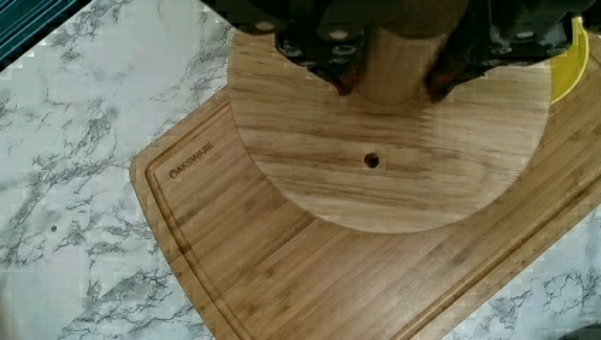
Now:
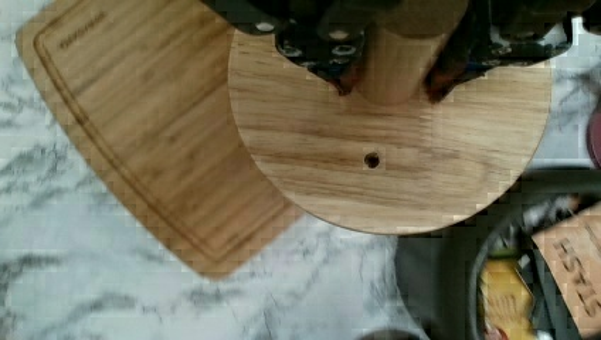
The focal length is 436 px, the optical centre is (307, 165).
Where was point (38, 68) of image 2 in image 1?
[148, 196]
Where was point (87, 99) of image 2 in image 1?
[191, 228]
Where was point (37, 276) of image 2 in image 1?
out of view
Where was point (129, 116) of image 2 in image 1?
[230, 246]
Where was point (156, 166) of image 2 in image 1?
[254, 300]
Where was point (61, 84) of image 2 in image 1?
[168, 212]
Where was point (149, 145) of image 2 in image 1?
[248, 277]
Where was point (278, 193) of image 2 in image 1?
[382, 337]
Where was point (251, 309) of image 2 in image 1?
out of view
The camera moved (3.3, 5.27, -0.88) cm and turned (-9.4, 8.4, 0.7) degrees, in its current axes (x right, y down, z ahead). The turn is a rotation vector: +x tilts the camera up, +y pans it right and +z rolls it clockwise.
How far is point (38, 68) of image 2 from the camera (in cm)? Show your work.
Same point in image 1: (148, 196)
Lens distortion: small
Without the rotation = (148, 196) rotated by (9.4, -8.4, -0.7) degrees = (70, 126)
Parallax in y = 126 − 68 = 58 px
Pixels from centre = 126 − 165 = -39 px
Depth = (focal length × move down − pixels from centre × move ahead) ÷ parallax = (436 × 5.27 − (-39) × (-0.88)) ÷ 58 = (2297.72 − 34.32) ÷ 58 = 2263.4 ÷ 58 = 39.0 cm
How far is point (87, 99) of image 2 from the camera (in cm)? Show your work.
Same point in image 1: (191, 228)
Lens distortion: small
Without the rotation = (191, 228) rotated by (9.4, -8.4, -0.7) degrees = (121, 159)
Parallax in y = 159 − 99 = 60 px
Pixels from centre = 159 − 165 = -6 px
Depth = (focal length × move down − pixels from centre × move ahead) ÷ parallax = (436 × 5.27 − (-6) × (-0.88)) ÷ 60 = (2297.72 − 5.28) ÷ 60 = 2292.44 ÷ 60 = 38.2 cm
